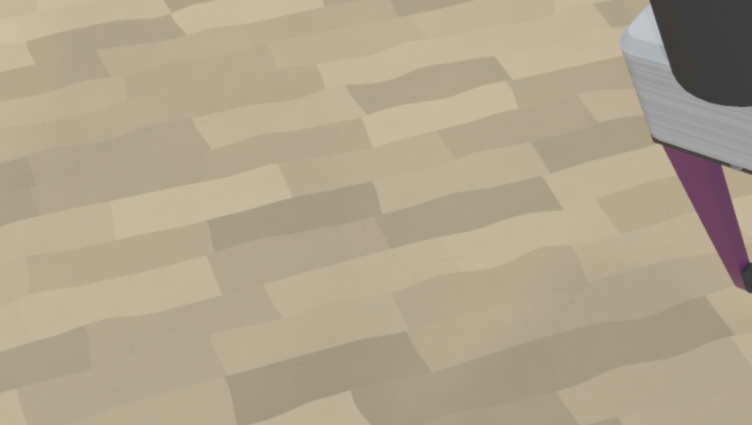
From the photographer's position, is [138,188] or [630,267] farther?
[138,188]

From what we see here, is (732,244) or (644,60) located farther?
(732,244)

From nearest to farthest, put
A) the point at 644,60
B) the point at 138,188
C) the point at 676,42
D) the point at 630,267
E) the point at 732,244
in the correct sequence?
1. the point at 676,42
2. the point at 644,60
3. the point at 732,244
4. the point at 630,267
5. the point at 138,188

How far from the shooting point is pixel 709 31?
43.9cm

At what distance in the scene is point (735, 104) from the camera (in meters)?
0.459

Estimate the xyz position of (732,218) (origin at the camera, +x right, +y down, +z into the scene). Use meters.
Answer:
(0.156, 0.003, 0.584)

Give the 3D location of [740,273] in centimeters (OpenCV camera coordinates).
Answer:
(16.5, 2.8, 60.4)

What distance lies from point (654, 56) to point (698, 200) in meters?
0.101

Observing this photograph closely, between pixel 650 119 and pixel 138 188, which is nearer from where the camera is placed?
pixel 650 119

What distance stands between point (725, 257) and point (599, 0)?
43.7 centimetres

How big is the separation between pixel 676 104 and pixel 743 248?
0.113 meters

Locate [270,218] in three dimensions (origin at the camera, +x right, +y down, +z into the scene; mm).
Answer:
(-65, 4, 822)

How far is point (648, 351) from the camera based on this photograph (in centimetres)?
74.2

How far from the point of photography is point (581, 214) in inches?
32.47

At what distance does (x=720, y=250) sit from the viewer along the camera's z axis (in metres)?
0.600

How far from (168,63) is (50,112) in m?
0.093

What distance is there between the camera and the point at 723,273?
78.7 centimetres

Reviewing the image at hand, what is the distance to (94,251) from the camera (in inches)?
31.51

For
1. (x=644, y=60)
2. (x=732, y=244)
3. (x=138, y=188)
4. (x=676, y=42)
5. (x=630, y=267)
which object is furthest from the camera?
(x=138, y=188)

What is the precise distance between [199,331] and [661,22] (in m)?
0.379

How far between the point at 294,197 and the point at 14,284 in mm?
179

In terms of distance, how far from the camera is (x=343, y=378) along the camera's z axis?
2.385 feet

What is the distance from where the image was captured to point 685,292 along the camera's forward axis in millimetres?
775
